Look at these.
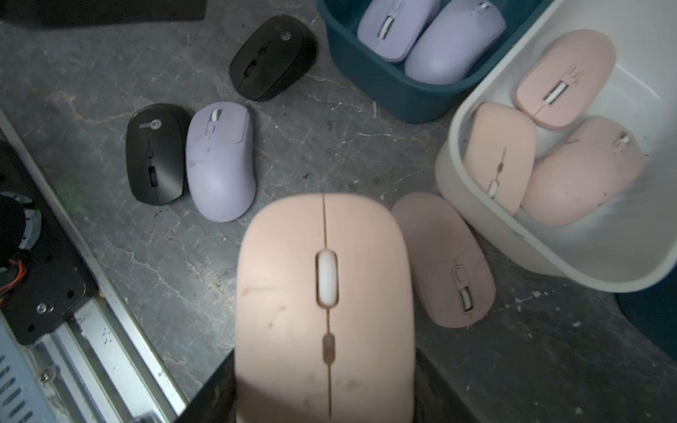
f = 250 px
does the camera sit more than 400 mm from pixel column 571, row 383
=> No
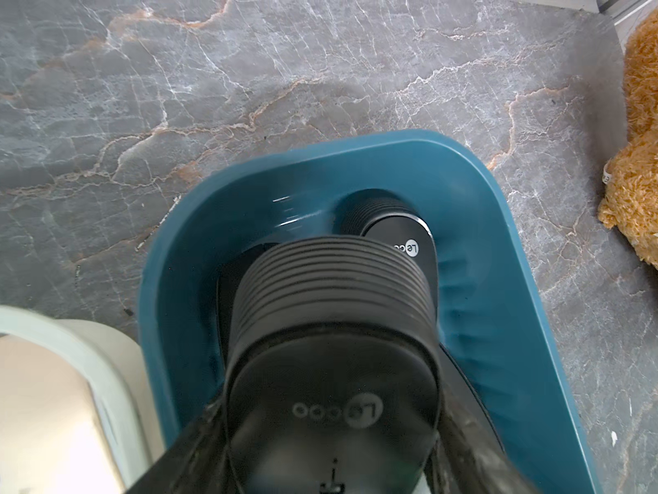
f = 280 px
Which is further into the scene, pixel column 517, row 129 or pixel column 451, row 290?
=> Pixel column 517, row 129
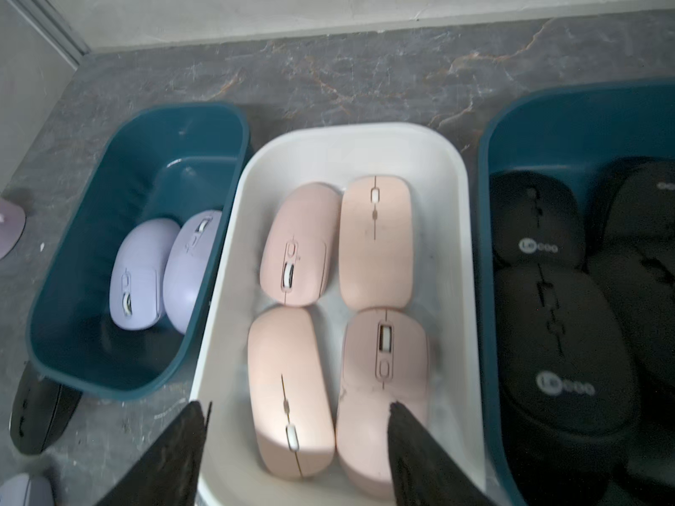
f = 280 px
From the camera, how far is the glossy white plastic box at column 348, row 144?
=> 219 mm
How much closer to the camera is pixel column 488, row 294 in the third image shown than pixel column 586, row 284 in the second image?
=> 78 mm
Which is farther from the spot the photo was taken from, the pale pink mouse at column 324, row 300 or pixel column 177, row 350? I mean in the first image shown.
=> Pixel column 177, row 350
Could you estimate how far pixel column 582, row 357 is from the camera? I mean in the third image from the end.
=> 218 mm
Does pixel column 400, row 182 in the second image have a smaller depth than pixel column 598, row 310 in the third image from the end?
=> Yes
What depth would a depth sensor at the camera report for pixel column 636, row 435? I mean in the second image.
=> 243 mm
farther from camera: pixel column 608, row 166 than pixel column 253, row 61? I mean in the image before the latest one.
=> Yes
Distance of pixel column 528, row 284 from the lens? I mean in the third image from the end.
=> 229 mm
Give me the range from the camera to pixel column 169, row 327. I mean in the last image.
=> 249 mm
